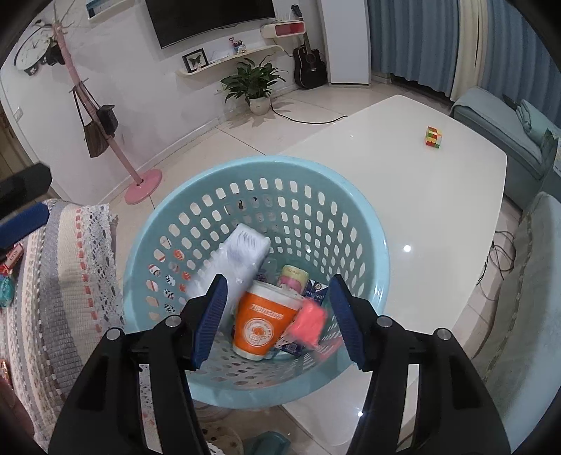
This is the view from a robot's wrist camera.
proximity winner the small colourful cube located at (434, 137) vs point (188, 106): The small colourful cube located at (434, 137).
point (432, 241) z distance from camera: 15.9 inches.
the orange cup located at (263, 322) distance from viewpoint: 11.5 inches.
